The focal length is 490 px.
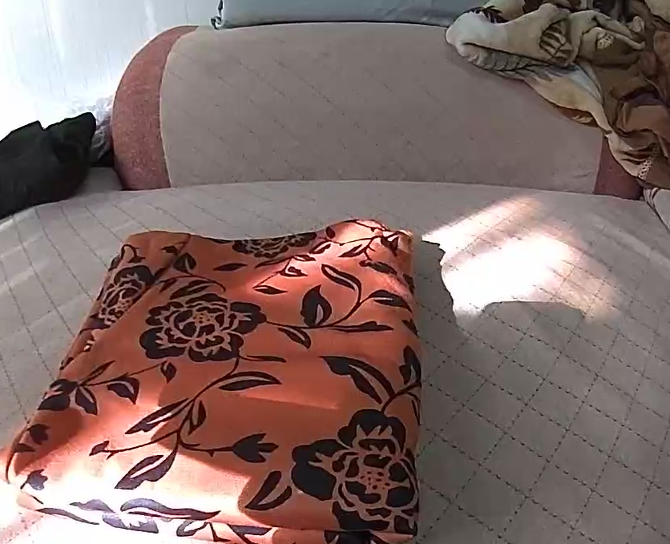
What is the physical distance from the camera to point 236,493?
0.728 ft

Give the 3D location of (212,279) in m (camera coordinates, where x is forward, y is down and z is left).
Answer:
(0.369, 0.003, 0.092)

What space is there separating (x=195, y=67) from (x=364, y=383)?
0.540 meters

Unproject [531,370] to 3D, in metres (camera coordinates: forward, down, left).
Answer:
(0.374, 0.073, -0.161)

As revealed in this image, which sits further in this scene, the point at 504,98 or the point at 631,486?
the point at 504,98

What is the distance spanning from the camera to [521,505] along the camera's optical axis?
27.2 centimetres

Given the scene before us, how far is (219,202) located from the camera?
0.634 meters

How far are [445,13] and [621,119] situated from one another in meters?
0.286

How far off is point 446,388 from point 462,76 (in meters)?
0.439

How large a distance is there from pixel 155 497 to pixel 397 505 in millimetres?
127

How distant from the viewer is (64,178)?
0.615 m

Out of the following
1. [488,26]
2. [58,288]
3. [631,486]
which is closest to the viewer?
[631,486]

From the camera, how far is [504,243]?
540 millimetres

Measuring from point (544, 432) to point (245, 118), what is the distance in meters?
0.514

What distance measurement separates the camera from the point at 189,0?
2.579ft

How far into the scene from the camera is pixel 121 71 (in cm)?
86.1

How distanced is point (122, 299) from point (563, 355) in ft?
1.185

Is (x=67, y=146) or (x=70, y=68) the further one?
(x=70, y=68)

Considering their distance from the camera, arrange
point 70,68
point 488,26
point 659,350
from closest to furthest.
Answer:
point 659,350 → point 488,26 → point 70,68

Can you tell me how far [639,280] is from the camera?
1.655 ft

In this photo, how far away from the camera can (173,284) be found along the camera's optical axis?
361 millimetres

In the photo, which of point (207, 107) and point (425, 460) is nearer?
point (425, 460)

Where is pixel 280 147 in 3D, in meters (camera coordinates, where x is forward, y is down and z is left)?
(0.635, -0.167, 0.068)
